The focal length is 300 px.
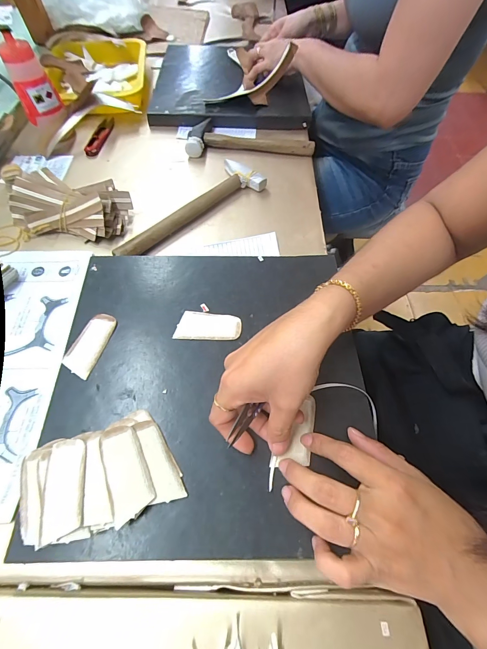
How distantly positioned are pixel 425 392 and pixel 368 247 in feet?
0.585

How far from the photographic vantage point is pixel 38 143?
0.507m

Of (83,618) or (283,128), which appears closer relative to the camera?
(83,618)

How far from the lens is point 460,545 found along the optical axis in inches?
7.72

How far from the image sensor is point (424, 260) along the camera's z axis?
283 mm

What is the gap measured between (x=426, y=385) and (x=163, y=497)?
0.294 metres

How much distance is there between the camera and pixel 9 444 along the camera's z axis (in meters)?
0.284

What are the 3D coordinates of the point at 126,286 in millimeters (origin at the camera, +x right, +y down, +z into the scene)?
(-136, -45, 347)

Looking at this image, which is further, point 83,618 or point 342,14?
point 342,14

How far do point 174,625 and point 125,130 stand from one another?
0.680 metres

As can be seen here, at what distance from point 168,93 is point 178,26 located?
0.387 meters

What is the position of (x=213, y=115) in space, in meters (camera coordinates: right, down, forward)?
(-0.054, -0.378, 0.530)

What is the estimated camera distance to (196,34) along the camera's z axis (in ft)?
2.493

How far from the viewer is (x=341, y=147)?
62.0cm

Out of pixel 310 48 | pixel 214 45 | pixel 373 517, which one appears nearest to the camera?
pixel 373 517

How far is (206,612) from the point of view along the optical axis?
0.762 ft

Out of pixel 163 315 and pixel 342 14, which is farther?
pixel 342 14

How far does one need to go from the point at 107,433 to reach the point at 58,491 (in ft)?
0.169

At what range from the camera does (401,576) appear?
203 mm

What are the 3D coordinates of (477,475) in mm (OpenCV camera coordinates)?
(212, 137, 275)

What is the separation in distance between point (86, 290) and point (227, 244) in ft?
0.607

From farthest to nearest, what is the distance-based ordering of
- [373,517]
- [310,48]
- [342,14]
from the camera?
[342,14], [310,48], [373,517]

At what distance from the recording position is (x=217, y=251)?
1.342 ft
